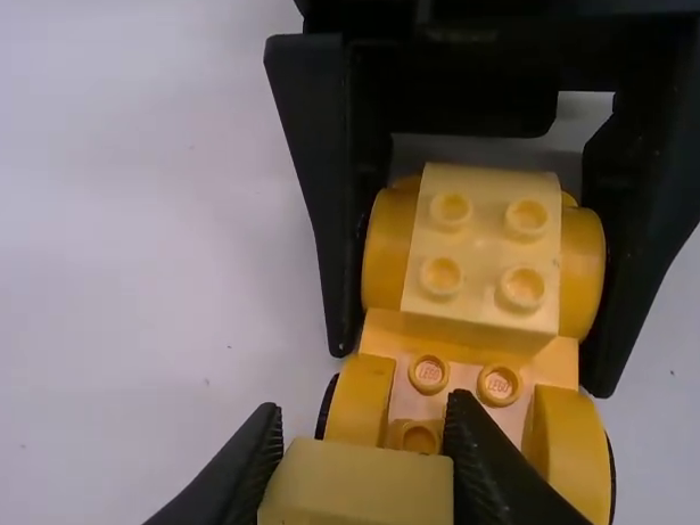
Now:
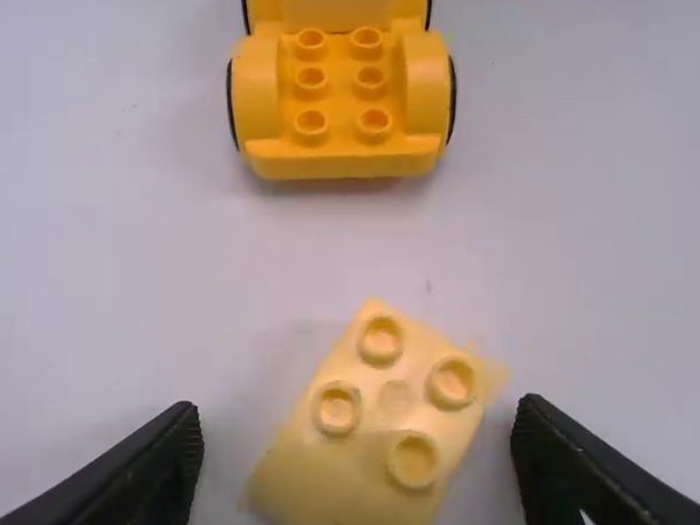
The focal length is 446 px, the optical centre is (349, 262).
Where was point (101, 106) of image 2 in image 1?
[200, 336]
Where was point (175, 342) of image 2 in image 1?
out of view
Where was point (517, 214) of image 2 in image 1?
out of view
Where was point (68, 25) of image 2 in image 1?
[187, 216]
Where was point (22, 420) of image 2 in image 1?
out of view
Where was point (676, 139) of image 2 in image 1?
out of view
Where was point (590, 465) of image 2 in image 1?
on the gripper
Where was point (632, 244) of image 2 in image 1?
out of view
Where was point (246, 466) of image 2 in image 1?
out of view
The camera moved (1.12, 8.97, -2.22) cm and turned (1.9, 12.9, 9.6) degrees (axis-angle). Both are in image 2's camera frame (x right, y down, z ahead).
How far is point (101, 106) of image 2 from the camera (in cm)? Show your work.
Same point in image 1: (200, 336)
Lens distortion: small
With the camera's turn undone = (200, 336) rotated by (-1.9, -12.9, -9.6) degrees = (94, 396)
Shift in y = 396 - 106 = 290 px
Pixels from centre = 396 - 262 = 134 px
Depth = (focal length * move down - pixels from centre * move ahead) / shift = (446 * 8.97 - 134 * (-2.22)) / 290 = (4000.62 - (-297.48)) / 290 = 4298.1 / 290 = 14.8 cm
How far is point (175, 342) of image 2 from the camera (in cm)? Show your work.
Same point in image 1: out of view, so can't triangulate
Estimated depth ≈ 11.2 cm
